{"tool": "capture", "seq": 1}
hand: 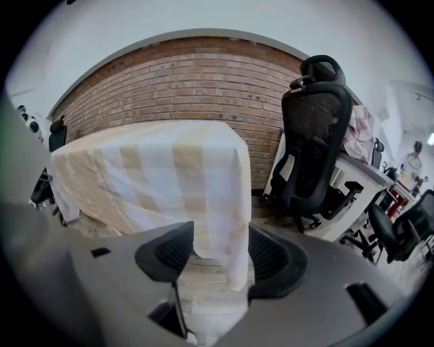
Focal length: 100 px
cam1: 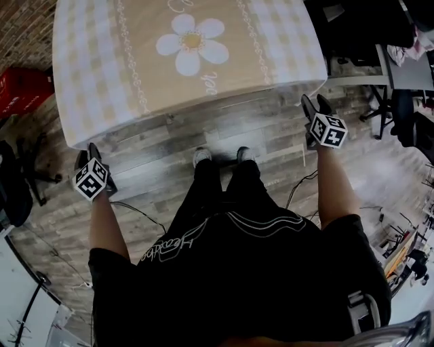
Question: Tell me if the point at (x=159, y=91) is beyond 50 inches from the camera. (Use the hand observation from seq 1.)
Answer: Nope.

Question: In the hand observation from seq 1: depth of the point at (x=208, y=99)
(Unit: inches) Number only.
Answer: 26.3

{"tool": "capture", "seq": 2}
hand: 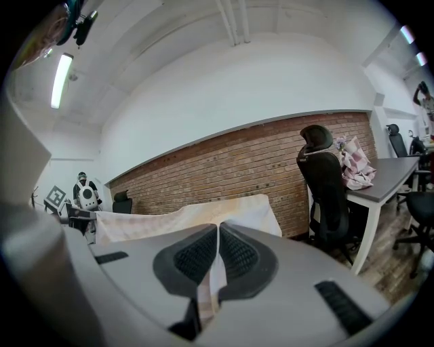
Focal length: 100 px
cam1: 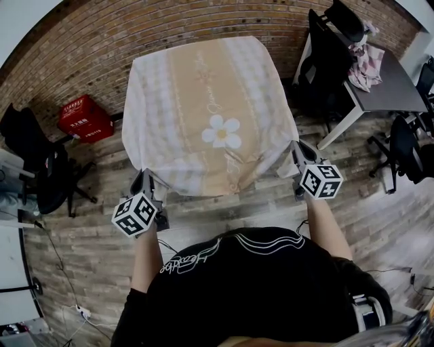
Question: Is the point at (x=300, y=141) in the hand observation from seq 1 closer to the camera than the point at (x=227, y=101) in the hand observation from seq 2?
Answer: Yep.

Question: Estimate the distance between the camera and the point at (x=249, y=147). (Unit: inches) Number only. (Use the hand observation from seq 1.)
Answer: 34.0

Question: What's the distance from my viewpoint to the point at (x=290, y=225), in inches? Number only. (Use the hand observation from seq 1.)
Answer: 31.2

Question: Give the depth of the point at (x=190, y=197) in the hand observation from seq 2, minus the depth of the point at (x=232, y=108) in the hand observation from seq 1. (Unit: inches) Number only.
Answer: 21.5

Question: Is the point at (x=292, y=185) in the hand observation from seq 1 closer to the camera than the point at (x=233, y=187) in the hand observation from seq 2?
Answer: Yep.

